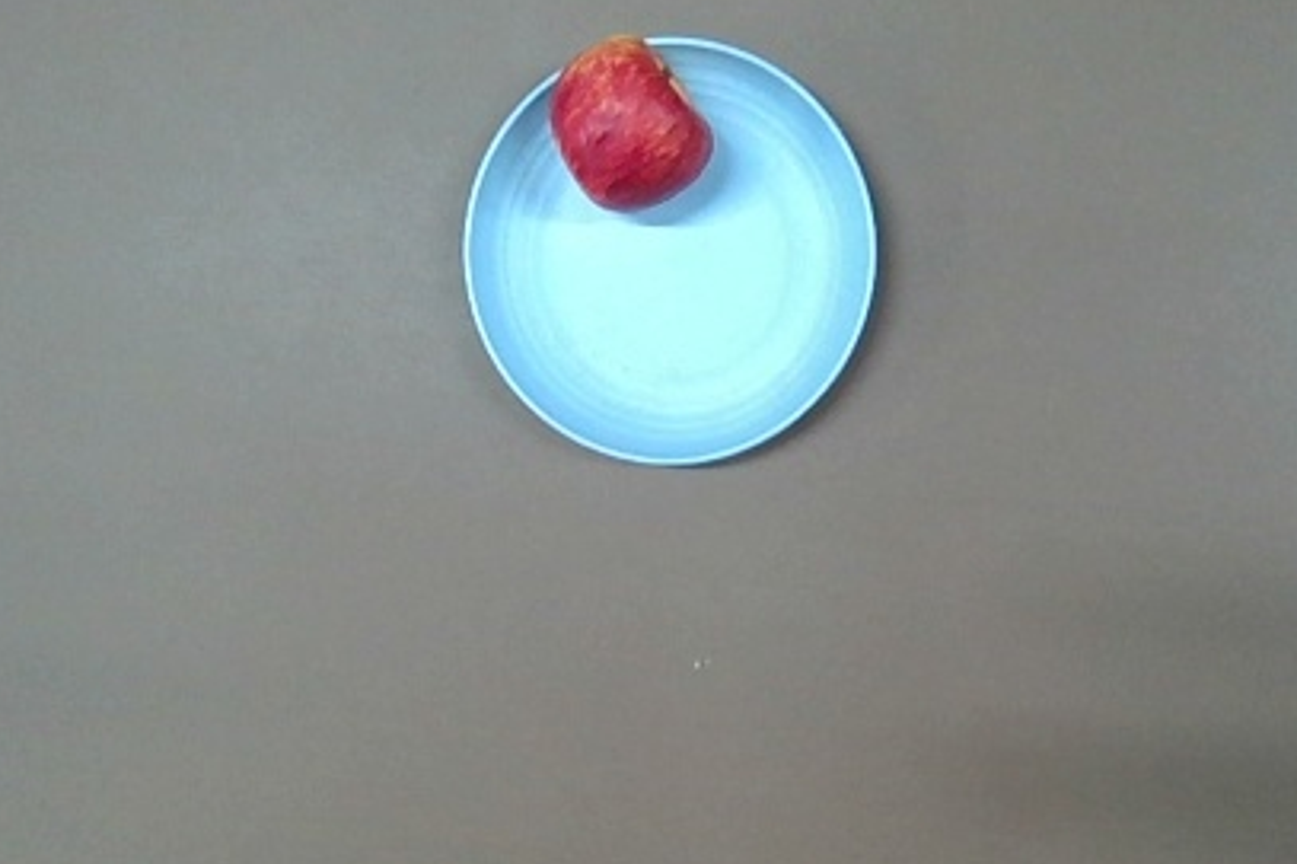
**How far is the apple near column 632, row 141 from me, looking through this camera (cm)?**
approximately 53 cm

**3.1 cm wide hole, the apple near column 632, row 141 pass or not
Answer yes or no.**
no

